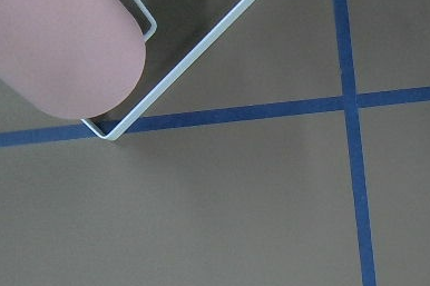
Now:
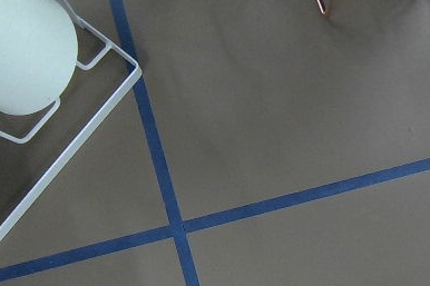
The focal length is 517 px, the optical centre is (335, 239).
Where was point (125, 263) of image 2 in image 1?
[291, 130]
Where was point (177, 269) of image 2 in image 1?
[343, 146]
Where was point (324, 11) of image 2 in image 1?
out of view
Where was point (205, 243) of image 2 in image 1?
[376, 121]
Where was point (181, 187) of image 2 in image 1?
[360, 55]
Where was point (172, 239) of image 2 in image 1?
[342, 112]
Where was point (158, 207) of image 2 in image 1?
[334, 74]
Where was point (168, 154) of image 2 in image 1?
[353, 15]
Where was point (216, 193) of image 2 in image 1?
[398, 67]
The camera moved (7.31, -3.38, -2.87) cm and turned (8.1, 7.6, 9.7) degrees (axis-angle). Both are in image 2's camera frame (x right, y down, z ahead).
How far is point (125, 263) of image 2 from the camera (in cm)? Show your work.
In image 1: (291, 130)
Lens distortion: small
Corrected for the turn = (291, 130) rotated by (-8.1, -7.6, -9.7) degrees = (211, 218)
Disparity in x = 211 − 125 = 86 px
Pixels from centre = 211 − 335 = -124 px
Depth = (focal length × move right − pixels from centre × move ahead) ÷ disparity = (517 × 7.31 − (-124) × (-2.87)) ÷ 86 = (3779.27 − 355.88) ÷ 86 = 3423.39 ÷ 86 = 39.8 cm
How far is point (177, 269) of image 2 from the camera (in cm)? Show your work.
In image 1: (343, 146)
Lens distortion: small
Corrected for the turn = (343, 146) rotated by (-8.1, -7.6, -9.7) degrees = (265, 225)
Disparity in x = 265 − 177 = 88 px
Pixels from centre = 265 − 335 = -70 px
Depth = (focal length × move right − pixels from centre × move ahead) ÷ disparity = (517 × 7.31 − (-70) × (-2.87)) ÷ 88 = (3779.27 − 200.9) ÷ 88 = 3578.37 ÷ 88 = 40.7 cm
